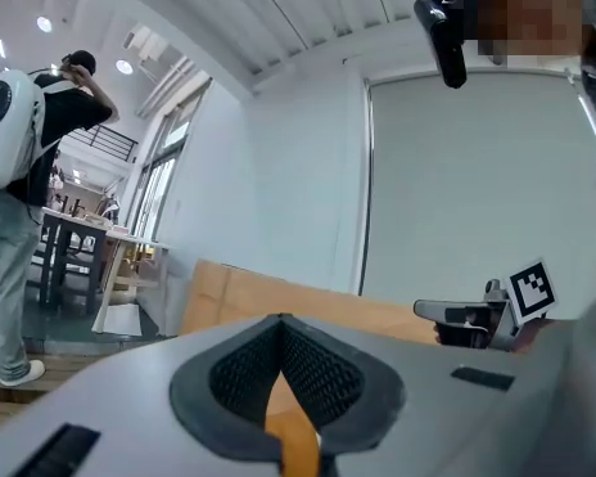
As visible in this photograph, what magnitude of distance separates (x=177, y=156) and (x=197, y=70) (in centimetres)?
233.0

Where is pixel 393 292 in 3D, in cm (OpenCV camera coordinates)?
(50.9, 29.0, 99.1)

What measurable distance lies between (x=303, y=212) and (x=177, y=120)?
5103mm

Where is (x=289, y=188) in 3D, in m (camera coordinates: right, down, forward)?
(-0.050, -0.319, 1.209)

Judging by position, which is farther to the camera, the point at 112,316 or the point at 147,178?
the point at 147,178

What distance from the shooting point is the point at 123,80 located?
3.274 m

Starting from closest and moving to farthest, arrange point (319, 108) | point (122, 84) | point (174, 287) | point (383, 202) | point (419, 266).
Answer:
point (419, 266), point (383, 202), point (319, 108), point (174, 287), point (122, 84)

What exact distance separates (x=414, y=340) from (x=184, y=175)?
8.416 ft

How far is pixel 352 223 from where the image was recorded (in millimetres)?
969

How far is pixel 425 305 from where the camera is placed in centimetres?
24.9

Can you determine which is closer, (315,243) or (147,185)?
(315,243)

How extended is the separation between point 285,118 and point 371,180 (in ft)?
2.715

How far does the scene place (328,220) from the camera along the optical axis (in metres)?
1.039

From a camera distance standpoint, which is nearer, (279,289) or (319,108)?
(279,289)

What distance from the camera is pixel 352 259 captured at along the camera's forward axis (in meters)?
0.940

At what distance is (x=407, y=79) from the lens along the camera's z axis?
3.579ft

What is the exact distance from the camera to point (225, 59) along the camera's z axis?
4.072ft

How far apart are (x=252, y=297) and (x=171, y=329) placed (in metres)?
0.866

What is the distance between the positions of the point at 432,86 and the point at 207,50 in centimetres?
176.6

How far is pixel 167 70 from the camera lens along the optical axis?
3.317 meters

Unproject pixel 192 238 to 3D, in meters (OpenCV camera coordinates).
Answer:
(-0.984, 0.012, 1.656)

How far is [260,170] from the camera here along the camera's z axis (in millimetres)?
1378

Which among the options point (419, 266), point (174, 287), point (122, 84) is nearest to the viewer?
point (419, 266)
